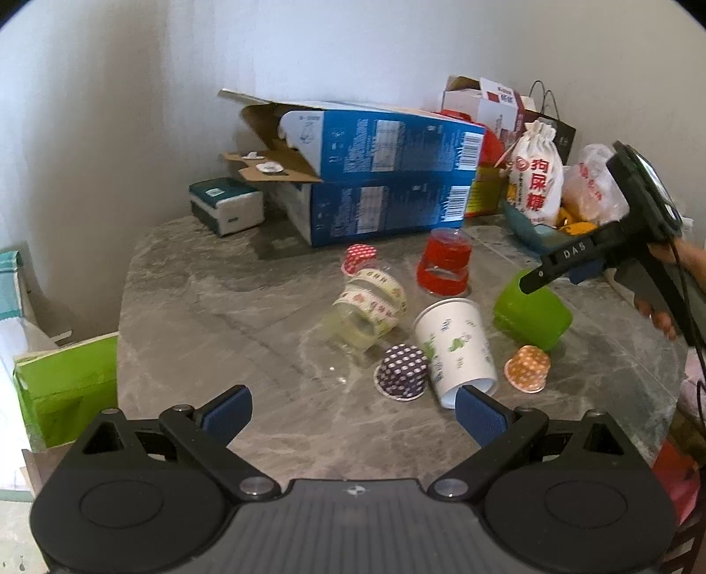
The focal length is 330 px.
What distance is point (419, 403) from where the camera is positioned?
11.17 inches

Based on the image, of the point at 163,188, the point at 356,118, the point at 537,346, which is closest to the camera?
the point at 537,346

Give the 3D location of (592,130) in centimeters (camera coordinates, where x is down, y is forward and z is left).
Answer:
(-54.8, 67.4, -71.6)

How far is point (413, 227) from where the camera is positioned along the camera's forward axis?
1.804ft

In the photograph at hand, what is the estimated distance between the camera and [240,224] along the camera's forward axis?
20.11 inches

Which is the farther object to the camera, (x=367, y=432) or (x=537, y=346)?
(x=537, y=346)

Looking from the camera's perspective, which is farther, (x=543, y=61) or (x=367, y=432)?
(x=543, y=61)

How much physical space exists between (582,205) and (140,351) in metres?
0.73

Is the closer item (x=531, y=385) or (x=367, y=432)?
(x=367, y=432)

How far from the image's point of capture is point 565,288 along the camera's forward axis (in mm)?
465

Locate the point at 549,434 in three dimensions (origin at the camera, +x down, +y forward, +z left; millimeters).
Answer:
(37, 83, -60)

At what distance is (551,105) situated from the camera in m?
0.73

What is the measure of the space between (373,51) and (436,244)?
52.0 cm

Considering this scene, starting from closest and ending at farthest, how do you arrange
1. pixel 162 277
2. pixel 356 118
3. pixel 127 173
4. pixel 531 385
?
1. pixel 531 385
2. pixel 356 118
3. pixel 162 277
4. pixel 127 173

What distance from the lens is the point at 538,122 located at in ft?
1.47

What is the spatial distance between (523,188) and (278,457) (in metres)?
0.55

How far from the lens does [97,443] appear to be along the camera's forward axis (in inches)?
2.60

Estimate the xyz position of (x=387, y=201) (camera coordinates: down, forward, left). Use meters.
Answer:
(-0.175, 0.491, -0.053)

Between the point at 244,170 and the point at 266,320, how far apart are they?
226 mm

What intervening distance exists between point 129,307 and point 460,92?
2.731 feet

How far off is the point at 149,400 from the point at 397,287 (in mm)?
260

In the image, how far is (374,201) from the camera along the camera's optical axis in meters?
0.48

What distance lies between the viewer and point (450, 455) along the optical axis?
243 mm
